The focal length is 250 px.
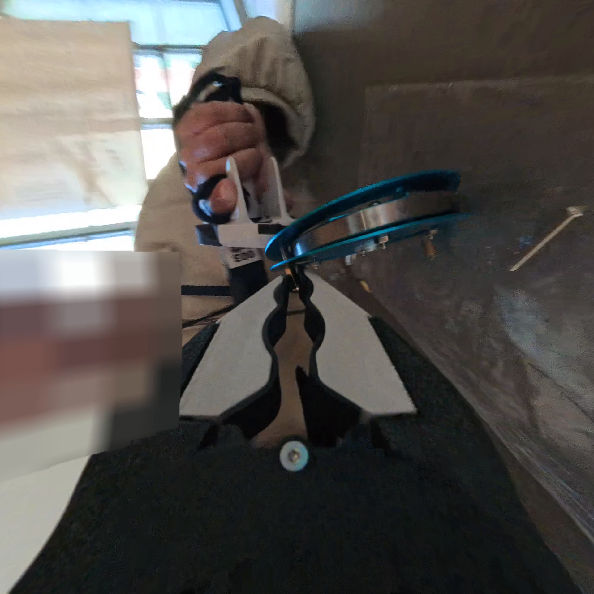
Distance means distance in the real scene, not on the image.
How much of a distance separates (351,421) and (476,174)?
15.3 cm

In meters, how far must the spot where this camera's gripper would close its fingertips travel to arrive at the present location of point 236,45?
0.299

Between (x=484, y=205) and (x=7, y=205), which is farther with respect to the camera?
(x=7, y=205)

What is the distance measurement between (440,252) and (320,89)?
0.266 metres

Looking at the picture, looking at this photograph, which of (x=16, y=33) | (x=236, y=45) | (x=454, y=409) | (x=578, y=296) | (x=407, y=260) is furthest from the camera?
(x=16, y=33)

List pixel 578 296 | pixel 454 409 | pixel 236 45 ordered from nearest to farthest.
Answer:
pixel 454 409
pixel 578 296
pixel 236 45

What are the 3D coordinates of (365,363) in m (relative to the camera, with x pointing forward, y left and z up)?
(0.077, -0.021, -0.021)

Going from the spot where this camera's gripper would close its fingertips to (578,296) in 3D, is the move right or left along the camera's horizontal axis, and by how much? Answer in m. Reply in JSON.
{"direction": "right", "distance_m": 0.123}

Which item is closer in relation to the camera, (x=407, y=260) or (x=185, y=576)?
(x=185, y=576)

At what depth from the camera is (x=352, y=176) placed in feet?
0.885

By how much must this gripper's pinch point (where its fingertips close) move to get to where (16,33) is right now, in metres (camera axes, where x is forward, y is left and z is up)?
(1.988, 2.405, 2.250)

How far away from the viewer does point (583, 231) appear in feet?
0.337

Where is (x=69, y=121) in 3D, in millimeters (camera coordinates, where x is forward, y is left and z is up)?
(2138, 1955, 1509)

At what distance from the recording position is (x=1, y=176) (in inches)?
75.58

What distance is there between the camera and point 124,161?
87.99 inches

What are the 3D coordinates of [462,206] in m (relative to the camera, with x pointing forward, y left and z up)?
(0.152, -0.101, 0.055)

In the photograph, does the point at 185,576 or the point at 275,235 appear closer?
the point at 185,576

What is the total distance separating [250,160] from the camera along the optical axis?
202 millimetres

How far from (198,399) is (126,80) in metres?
3.449

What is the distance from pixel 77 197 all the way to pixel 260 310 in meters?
2.766

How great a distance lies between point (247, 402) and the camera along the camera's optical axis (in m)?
0.066

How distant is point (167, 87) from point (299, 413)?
365.9 centimetres

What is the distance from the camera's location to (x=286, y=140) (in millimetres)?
326

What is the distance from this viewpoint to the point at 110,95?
7.455 feet

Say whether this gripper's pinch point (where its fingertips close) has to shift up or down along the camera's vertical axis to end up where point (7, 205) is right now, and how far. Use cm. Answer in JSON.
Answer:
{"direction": "up", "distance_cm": 67.8}

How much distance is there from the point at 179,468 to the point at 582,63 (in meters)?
0.184

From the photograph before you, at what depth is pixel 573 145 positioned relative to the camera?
10.1 centimetres
